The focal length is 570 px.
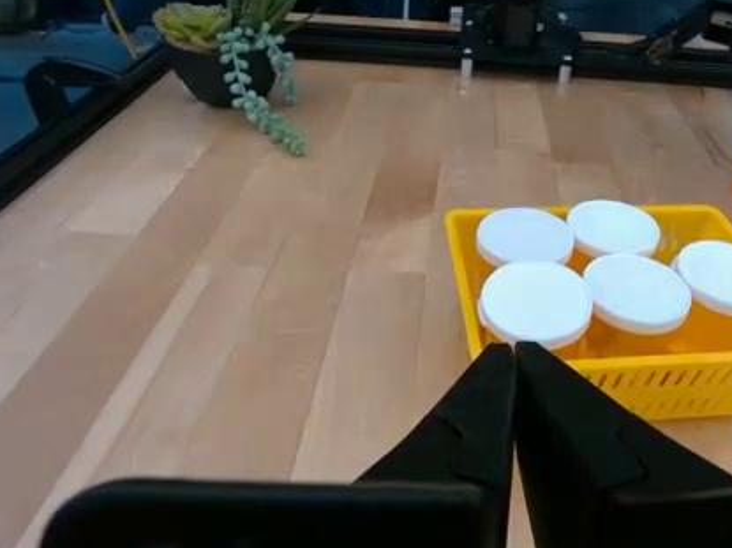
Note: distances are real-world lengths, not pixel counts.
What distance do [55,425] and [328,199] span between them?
220mm

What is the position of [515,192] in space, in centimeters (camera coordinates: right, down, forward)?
(11.4, -6.1, 42.2)

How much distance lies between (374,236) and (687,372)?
215 mm

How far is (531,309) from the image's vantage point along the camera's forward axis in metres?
0.221

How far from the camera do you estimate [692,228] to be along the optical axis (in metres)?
0.295

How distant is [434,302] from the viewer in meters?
0.330

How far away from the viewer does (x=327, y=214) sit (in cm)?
40.6

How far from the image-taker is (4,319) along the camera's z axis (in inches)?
13.01

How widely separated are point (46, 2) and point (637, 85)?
133.01 inches

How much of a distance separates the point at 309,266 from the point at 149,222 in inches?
4.73

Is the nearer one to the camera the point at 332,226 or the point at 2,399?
the point at 2,399

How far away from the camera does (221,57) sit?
50.3 cm

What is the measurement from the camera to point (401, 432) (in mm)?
259

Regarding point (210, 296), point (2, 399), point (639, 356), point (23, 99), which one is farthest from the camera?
point (23, 99)

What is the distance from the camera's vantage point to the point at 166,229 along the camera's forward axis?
0.395 meters

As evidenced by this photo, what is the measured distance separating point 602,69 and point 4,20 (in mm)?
3364

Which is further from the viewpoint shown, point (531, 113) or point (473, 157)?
point (531, 113)

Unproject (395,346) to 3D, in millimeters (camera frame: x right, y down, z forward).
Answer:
(17, 38, 303)

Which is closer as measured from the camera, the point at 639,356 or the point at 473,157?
the point at 639,356

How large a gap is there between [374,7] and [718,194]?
0.765 meters

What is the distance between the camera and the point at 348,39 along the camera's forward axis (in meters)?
0.646

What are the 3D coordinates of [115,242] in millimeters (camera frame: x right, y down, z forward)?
(-157, -20, 385)

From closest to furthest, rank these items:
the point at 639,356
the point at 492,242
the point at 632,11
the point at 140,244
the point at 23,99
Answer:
the point at 639,356 < the point at 492,242 < the point at 140,244 < the point at 632,11 < the point at 23,99
